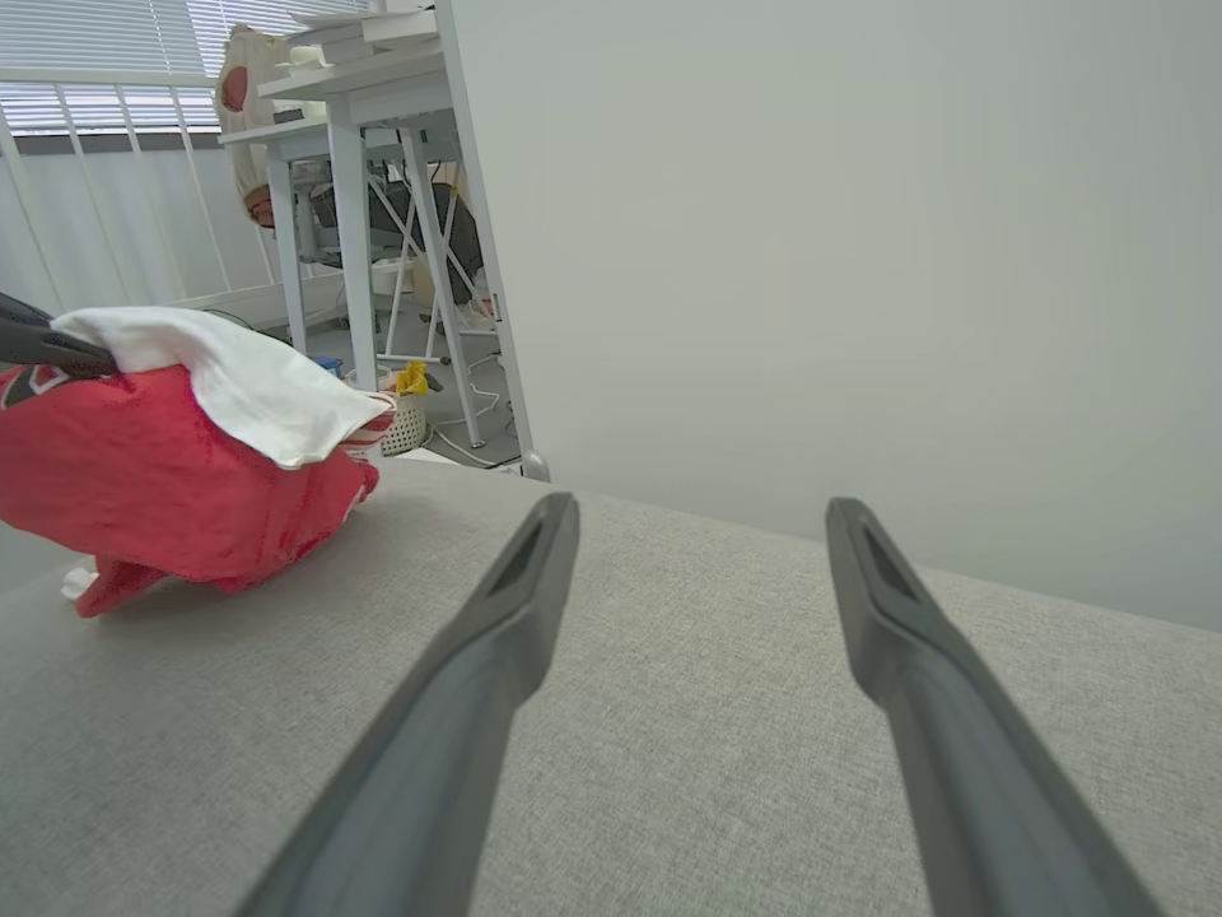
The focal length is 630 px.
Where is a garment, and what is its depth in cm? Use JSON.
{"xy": [148, 471], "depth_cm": 27.3}
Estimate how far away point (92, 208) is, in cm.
221.1
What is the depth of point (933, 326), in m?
0.492
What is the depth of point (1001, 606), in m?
0.319
